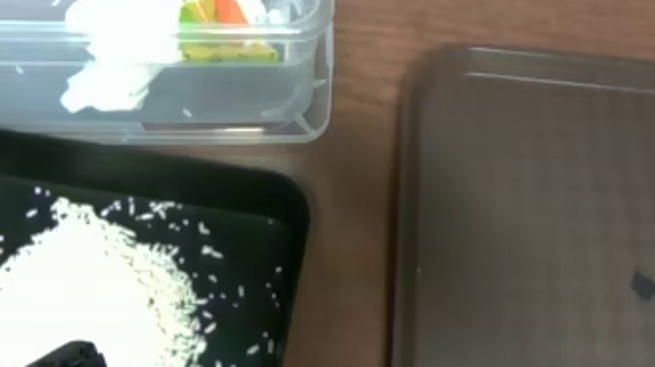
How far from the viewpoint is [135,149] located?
349 millimetres

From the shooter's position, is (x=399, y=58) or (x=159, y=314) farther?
(x=399, y=58)

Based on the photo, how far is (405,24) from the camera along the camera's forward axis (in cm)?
43.3

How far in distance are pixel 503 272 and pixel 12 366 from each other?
0.255m

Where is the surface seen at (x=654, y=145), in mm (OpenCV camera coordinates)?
(209, -24, 393)

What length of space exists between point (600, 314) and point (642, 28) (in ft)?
0.708

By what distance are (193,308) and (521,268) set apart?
0.587 ft

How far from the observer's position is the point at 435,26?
433 millimetres

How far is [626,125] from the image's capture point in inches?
15.73

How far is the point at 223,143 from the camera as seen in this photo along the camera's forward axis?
38.9 cm

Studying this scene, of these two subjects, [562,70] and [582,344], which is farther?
[562,70]

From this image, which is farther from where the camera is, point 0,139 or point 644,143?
point 644,143

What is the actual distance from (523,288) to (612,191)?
0.289ft

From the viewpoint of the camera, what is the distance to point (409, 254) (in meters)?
0.361

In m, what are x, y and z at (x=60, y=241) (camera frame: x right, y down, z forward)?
(-0.142, 0.030, 0.361)

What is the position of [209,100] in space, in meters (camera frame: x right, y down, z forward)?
(-0.065, -0.047, 0.367)

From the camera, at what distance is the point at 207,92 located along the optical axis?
1.175 feet

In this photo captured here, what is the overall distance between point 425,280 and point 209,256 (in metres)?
0.118

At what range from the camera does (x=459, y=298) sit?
1.150ft

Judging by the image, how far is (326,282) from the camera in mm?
357

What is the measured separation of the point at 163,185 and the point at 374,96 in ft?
0.456

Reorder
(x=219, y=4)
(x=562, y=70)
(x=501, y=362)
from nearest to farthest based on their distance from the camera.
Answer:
(x=501, y=362) → (x=219, y=4) → (x=562, y=70)

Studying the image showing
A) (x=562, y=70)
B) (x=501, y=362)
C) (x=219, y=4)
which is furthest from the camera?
(x=562, y=70)
